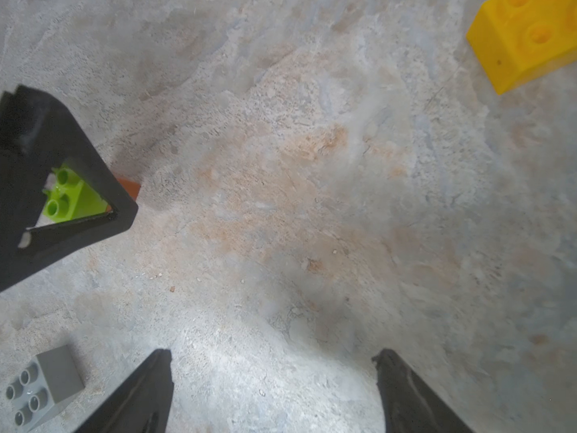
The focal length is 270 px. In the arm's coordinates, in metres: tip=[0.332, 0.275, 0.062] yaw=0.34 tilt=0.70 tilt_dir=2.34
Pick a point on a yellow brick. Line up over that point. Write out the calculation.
Yellow brick: pixel (540, 23)
Going straight down, the gripper lands at: (302, 327)
Gap right in the image ≈ 0.099 m
Gap up in the image ≈ 0.117 m
Image right, in the arm's axes = (cos(yaw), sin(yaw)) = (cos(0.34), sin(0.34)) = (0.943, 0.333)
Image up, in the arm's axes = (-sin(yaw), cos(yaw)) = (-0.333, 0.943)
Move = gap right × image right + gap up × image up = 0.099 × (0.943, 0.333) + 0.117 × (-0.333, 0.943) = (0.054, 0.143) m
Target = tip + move = (0.332, 0.275) + (0.054, 0.143) = (0.386, 0.418) m
Distance to move = √(0.054² + 0.143²) = 0.153 m
Lined up to begin with (within 0.02 m)? 0.153 ≥ 0.02, so no
